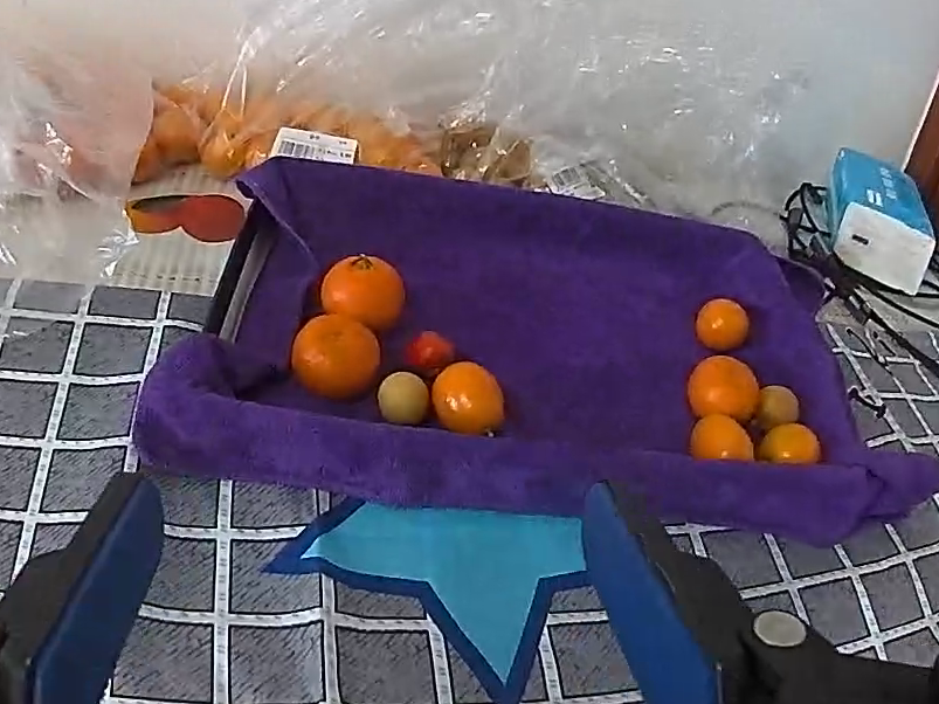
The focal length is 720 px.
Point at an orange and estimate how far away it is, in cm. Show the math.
Position in the image: (336, 353)
Endpoints: (294, 338), (375, 374)
Size in pixels = sqrt((375 - 294)^2 + (374 - 338)^2) = 89 px
Actual size ≈ 4.0 cm
Depth = focal length * actual size / size in pixels = 720 * 4.0 / 89 = 32.4 cm
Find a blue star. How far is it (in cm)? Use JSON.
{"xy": [485, 575], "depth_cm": 27.5}
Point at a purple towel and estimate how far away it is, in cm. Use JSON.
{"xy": [575, 301], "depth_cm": 41.2}
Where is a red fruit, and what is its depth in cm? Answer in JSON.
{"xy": [427, 353], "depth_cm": 34.1}
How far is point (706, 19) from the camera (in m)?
0.523
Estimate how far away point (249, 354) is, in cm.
32.5
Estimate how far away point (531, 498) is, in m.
0.293
